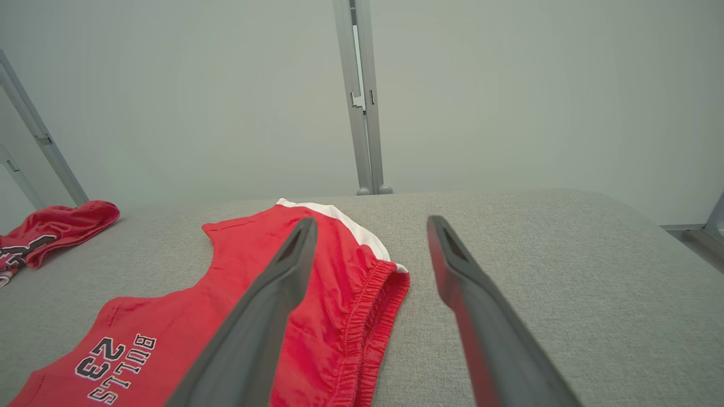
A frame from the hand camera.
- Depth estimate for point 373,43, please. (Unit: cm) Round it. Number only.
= 58
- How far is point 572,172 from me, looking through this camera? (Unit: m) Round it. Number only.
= 0.66
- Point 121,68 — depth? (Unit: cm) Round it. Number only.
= 62
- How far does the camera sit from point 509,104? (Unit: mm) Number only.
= 603
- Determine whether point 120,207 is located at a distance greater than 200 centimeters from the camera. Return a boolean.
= False
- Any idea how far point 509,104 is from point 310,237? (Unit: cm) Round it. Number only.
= 65
